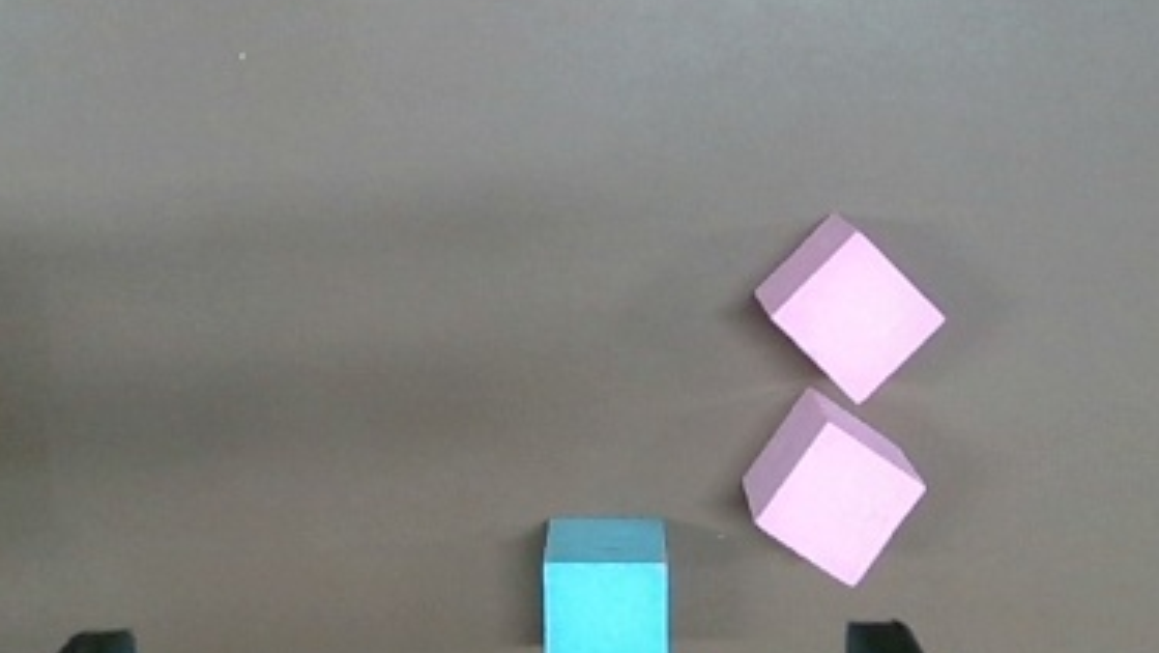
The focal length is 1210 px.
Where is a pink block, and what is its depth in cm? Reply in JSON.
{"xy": [840, 300], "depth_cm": 57.0}
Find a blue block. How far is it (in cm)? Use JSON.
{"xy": [607, 579], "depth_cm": 59.4}
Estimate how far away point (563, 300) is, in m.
0.632
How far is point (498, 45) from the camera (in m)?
0.616
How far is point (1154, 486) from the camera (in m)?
0.637
